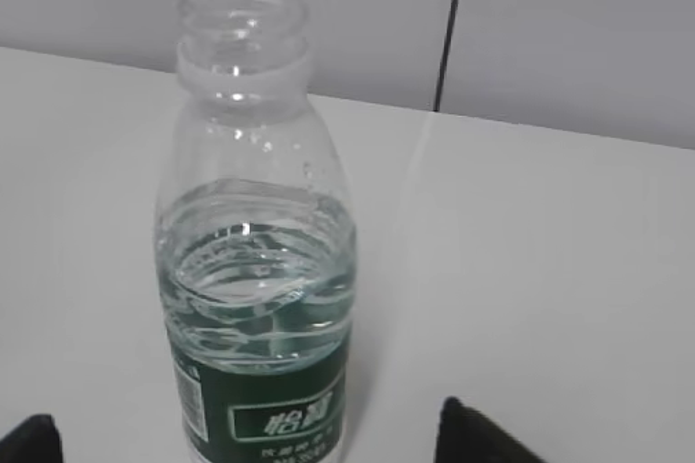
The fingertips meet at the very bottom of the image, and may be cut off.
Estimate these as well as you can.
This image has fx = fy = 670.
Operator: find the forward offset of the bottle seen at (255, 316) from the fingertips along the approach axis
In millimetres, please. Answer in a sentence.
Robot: In the gripper's forward direction, the gap from the tips to the bottle seen at (255, 316) measures 67 millimetres.
